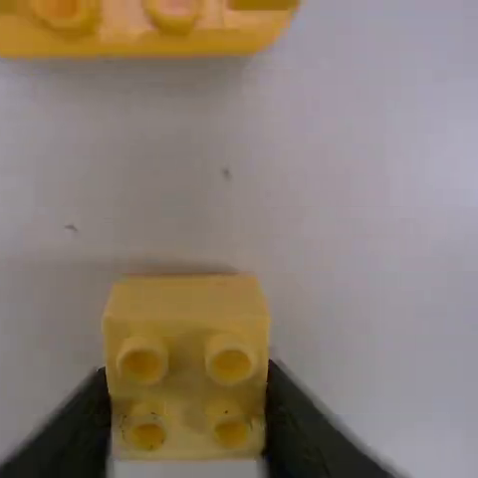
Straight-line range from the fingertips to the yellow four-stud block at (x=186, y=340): 3 centimetres.
